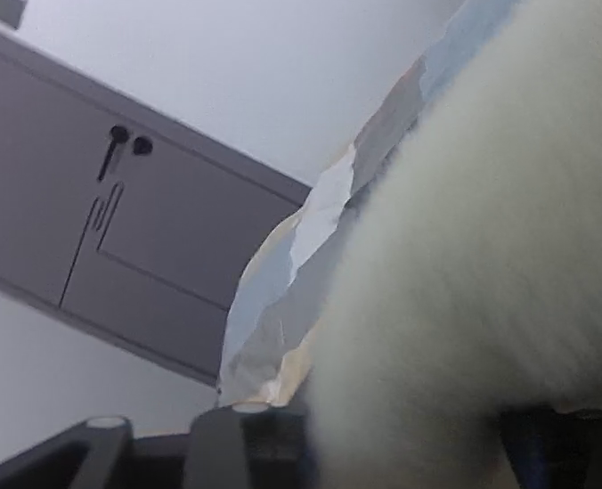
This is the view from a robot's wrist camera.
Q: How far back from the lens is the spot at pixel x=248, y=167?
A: It's 1633 millimetres away.
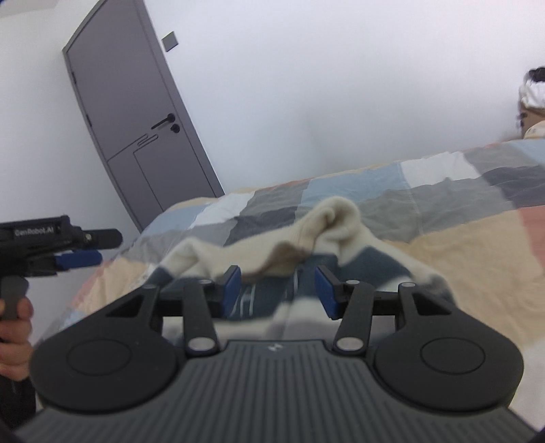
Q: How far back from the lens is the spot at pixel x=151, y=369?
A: It's 44 millimetres away.
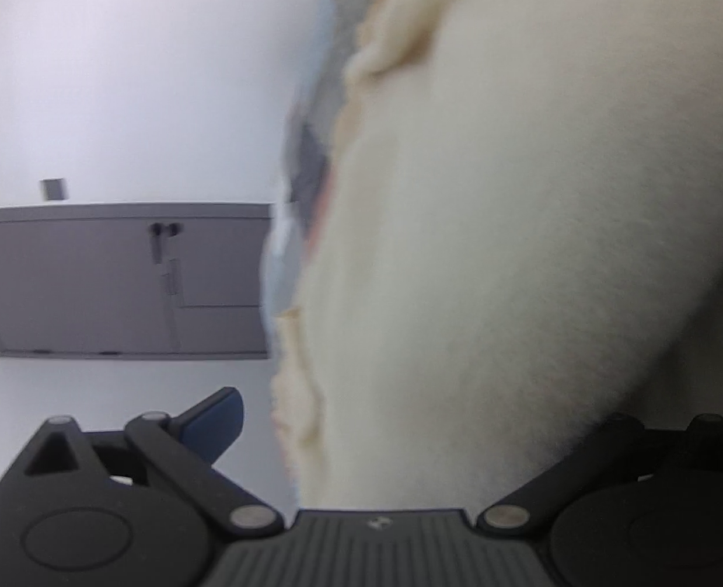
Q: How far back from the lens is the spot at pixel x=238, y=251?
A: It's 1638 millimetres away.
